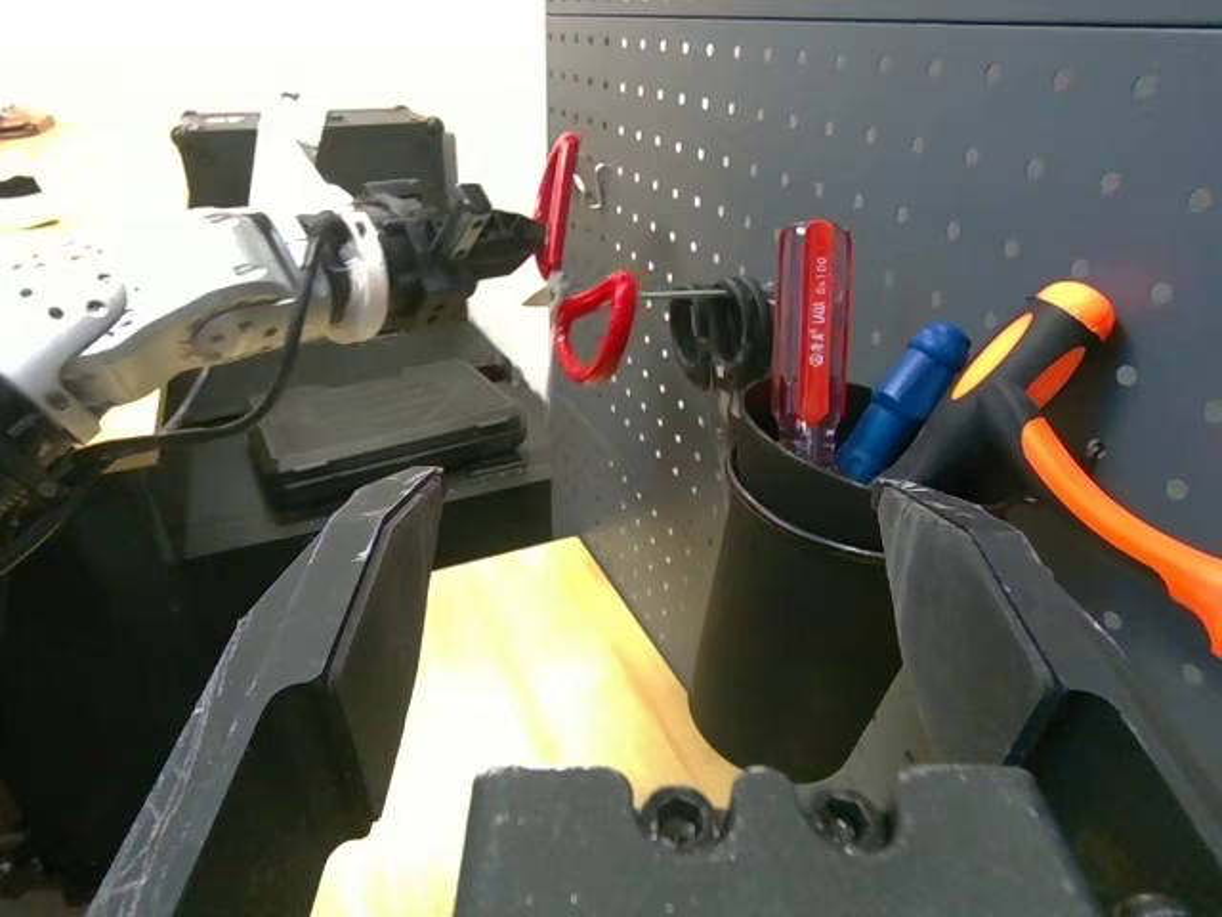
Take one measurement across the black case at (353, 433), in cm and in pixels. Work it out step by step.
Real size ≈ 33.7 cm
Endpoints: (254, 460), (503, 393)
Size in the image = √((503 - 254)² + (460 - 393)²) = 258 px
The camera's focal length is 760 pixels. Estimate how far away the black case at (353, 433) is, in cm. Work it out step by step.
Distance = focal length · real size / size in the image = 760 · 33.7 / 258 = 99.3 cm
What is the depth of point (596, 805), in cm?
6.0
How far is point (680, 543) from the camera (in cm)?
51.0
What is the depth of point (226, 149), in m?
1.368
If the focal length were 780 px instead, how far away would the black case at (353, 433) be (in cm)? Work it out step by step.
Distance = focal length · real size / size in the image = 780 · 33.7 / 258 = 101.9 cm
